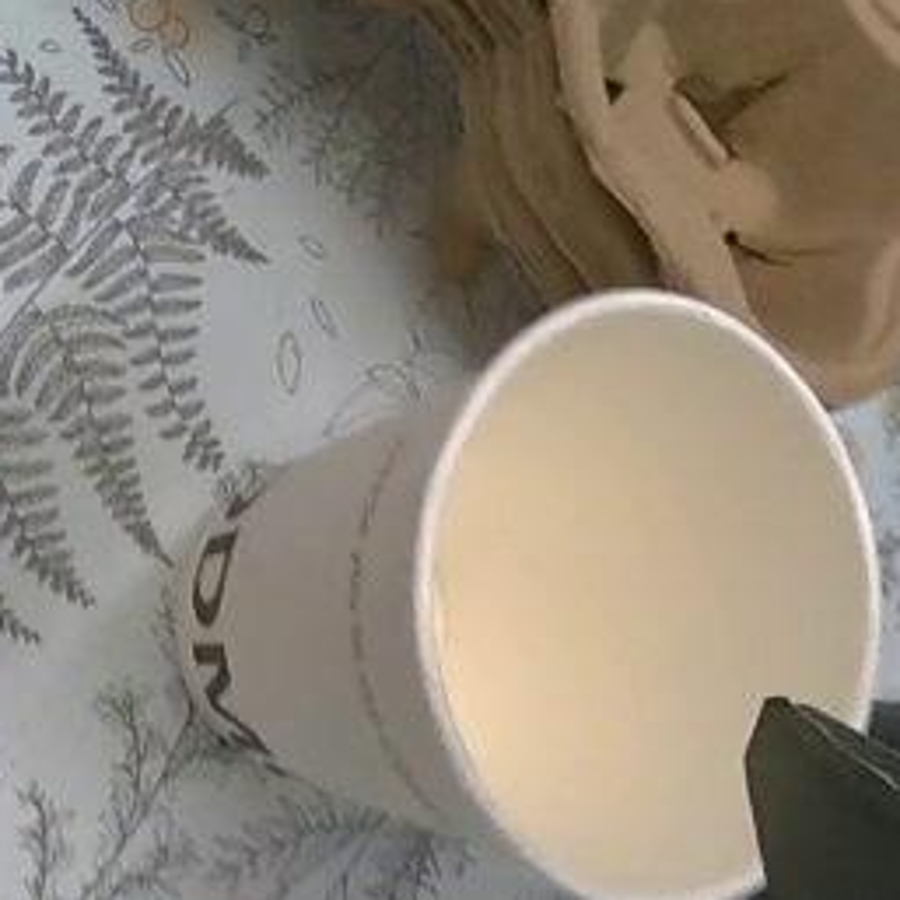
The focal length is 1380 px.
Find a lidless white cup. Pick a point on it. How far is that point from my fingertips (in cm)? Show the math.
Where the fingertips would meet: pixel (366, 732), depth ≈ 14.9 cm
Lidless white cup: pixel (513, 614), depth ≈ 26.0 cm
Forward = object depth − fingertip depth = 26.0 − 14.9 = 11.1 cm
Right of the fingertips ≈ 2.7 cm
Down from the fingertips ≈ -0.9 cm
Distance = √(forward² + right² + down²) = √(11.1² + 2.7² + (-0.9)²) = 11.5 cm
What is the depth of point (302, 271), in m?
0.293
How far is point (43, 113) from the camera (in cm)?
26.4
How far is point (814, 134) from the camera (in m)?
0.309
